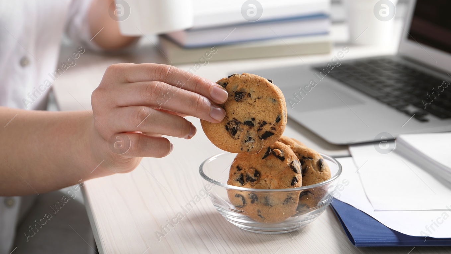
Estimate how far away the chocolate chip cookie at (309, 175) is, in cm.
86.0
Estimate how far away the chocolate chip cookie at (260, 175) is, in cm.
82.8
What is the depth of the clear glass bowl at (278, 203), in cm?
81.7
